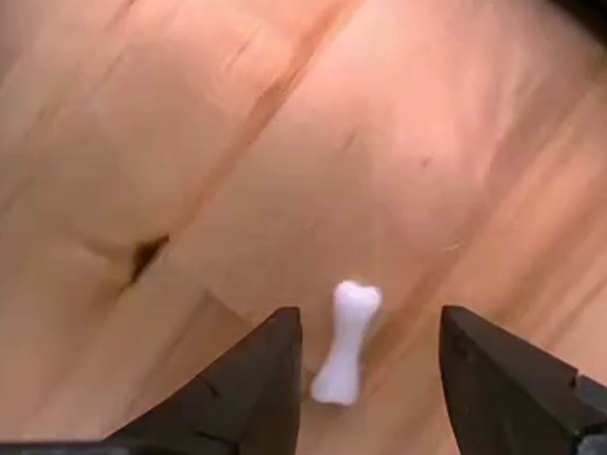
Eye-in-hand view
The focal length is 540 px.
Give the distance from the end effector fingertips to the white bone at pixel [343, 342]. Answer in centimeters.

0.8

